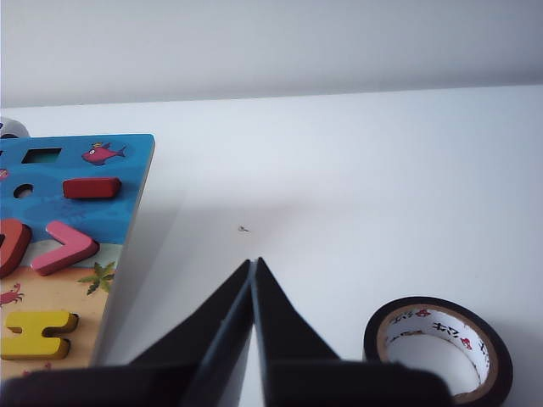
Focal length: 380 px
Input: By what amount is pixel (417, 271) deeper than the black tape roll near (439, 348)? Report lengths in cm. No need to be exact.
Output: ~5 centimetres
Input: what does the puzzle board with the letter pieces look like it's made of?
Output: painted wood
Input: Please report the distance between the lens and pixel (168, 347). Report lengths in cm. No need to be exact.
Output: ~7 centimetres
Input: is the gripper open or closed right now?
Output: it looks closed, with the finger tips meeting.
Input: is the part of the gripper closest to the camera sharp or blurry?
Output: it looks blurry and out of focus.
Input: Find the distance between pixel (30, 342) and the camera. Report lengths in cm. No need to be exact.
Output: ~19 centimetres
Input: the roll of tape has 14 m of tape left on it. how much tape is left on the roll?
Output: there's 14 m of tape left on the roll.
